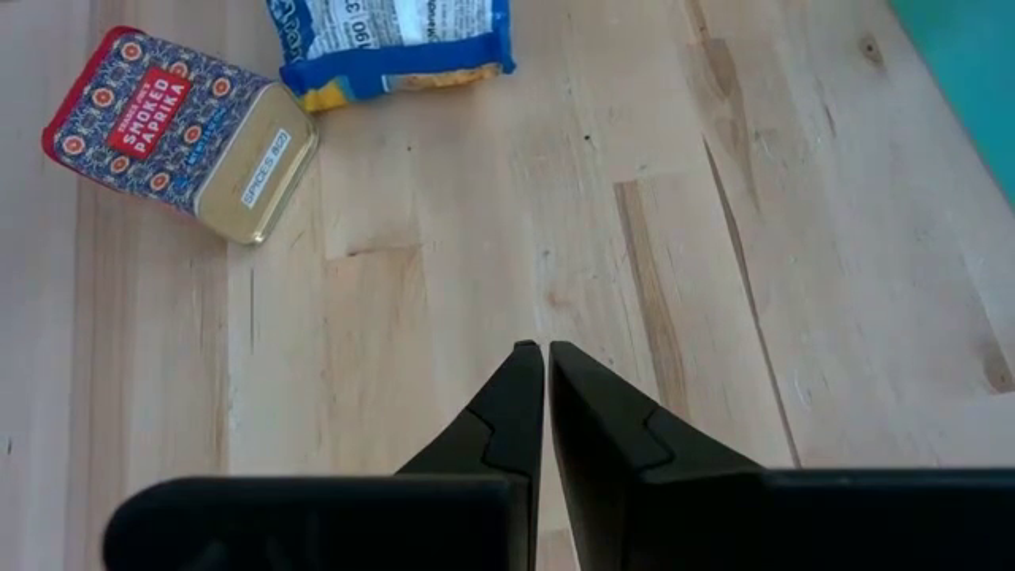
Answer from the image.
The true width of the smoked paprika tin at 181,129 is 6.2 cm.
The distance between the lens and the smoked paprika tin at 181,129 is 20.3 cm.
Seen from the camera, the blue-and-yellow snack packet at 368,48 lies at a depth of 22.1 cm.
